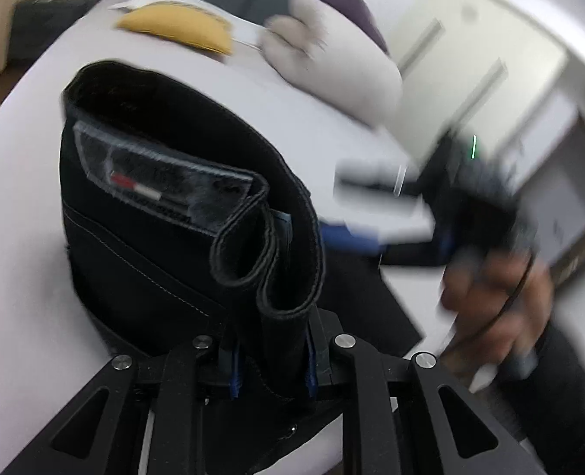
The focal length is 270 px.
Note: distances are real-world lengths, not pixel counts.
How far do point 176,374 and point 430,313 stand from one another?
44.7cm

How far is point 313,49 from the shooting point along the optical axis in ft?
2.87

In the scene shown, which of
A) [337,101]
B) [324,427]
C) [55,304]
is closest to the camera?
[55,304]

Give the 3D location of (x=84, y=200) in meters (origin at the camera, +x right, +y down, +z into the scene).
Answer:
(-0.111, -0.019, 0.111)

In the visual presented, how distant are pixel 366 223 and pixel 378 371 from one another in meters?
0.45

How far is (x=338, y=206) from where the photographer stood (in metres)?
0.48

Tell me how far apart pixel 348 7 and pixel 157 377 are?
1379 mm

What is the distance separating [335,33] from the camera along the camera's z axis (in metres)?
0.83

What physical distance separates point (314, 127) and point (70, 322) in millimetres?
752

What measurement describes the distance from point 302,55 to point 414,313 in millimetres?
1061

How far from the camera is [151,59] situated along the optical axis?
1.745ft

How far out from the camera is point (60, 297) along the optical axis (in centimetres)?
14.6

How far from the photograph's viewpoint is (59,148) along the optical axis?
0.22 m

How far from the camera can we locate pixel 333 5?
86.9cm

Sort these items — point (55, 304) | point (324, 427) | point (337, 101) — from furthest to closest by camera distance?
point (337, 101), point (324, 427), point (55, 304)

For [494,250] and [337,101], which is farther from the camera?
[337,101]

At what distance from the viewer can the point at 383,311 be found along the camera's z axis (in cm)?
34.2

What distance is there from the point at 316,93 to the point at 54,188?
3.468 feet

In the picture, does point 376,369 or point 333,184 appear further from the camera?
point 333,184

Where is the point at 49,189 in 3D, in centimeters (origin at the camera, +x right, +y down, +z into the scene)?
(-24.9, -4.6, 18.4)

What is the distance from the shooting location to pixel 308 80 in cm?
96.3

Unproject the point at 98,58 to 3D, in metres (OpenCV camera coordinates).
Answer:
(-0.468, -0.433, 0.406)

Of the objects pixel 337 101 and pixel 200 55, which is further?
pixel 337 101
